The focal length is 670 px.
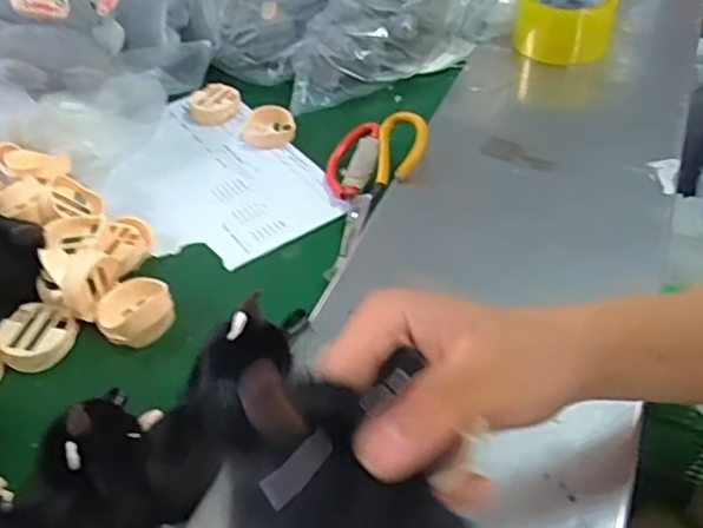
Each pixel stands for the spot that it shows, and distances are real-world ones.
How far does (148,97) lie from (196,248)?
23.8 centimetres

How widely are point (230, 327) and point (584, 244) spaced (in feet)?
1.089

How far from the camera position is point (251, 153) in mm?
712

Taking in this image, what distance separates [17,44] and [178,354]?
1.240 ft

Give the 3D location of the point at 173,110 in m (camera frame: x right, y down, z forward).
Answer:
(-0.204, -0.177, 0.771)

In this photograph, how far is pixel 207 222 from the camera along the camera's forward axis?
63.6cm

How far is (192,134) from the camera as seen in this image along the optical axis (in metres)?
0.745

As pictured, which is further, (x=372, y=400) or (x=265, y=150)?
(x=265, y=150)

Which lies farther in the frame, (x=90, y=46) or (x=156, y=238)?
(x=90, y=46)

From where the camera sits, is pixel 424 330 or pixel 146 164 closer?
pixel 424 330

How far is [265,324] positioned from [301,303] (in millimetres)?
100

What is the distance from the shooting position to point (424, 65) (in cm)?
80.9

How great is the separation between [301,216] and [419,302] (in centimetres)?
38.3

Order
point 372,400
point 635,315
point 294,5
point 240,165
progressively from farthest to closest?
point 294,5, point 240,165, point 635,315, point 372,400

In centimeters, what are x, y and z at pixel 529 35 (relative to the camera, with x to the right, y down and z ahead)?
(21.2, -27.3, 80.0)

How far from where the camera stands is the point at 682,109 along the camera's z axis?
0.696 metres

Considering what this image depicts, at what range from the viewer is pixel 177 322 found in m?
0.548

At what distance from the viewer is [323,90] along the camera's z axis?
772 millimetres

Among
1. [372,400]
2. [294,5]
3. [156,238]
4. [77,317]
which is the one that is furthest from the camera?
[294,5]

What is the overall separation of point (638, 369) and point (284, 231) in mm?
374

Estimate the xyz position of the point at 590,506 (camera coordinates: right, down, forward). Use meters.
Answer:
(0.143, 0.145, 0.400)

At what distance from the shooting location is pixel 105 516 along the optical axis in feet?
1.257

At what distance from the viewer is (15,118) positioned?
2.180 feet
